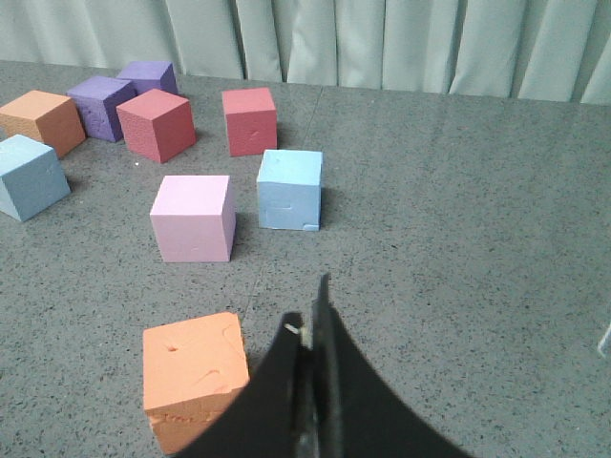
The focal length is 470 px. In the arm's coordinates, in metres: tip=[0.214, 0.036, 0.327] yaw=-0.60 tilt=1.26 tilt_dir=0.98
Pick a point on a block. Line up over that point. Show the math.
Block: pixel (196, 369)
Spot straight below the gripper: below the picture
Gap right in the picture ≈ -0.076 m
Gap up in the picture ≈ 0.101 m
Picture right, in the arm's axes = (cos(yaw), sin(yaw)) = (cos(-0.60), sin(-0.60)) = (0.825, -0.565)
Picture up, in the arm's axes = (-sin(yaw), cos(yaw)) = (0.565, 0.825)
Move = gap right · picture right + gap up · picture up = -0.076 · (0.825, -0.565) + 0.101 · (0.565, 0.825) = (-0.006, 0.126) m
Goal = tip + move = (0.214, 0.036) + (-0.006, 0.126) = (0.208, 0.162) m
Distance to move = √((-0.006)² + 0.126²) = 0.126 m
Lined up before the move (within 0.02 m)? 0.126 ≥ 0.02, so no
